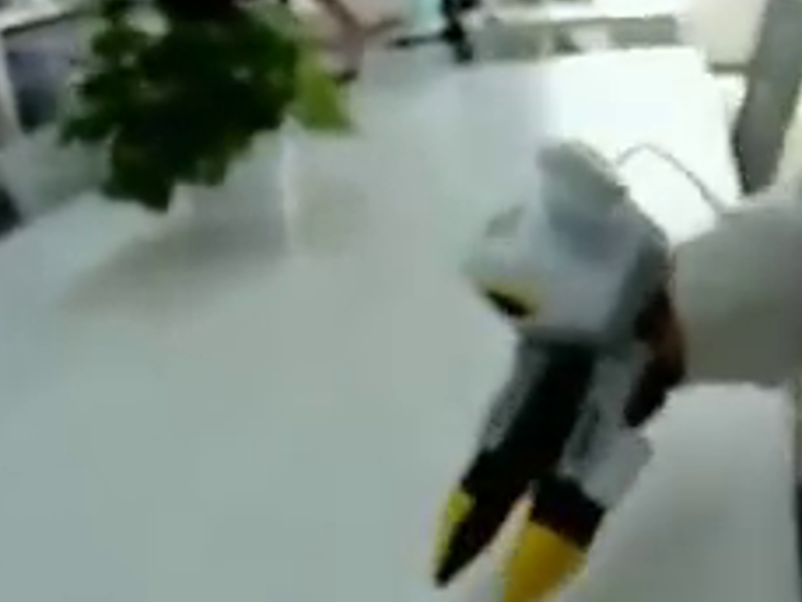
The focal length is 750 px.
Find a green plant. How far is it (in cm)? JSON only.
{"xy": [176, 96], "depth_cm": 81.5}
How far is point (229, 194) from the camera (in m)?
0.93
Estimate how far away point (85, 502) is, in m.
0.49
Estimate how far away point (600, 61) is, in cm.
168.8
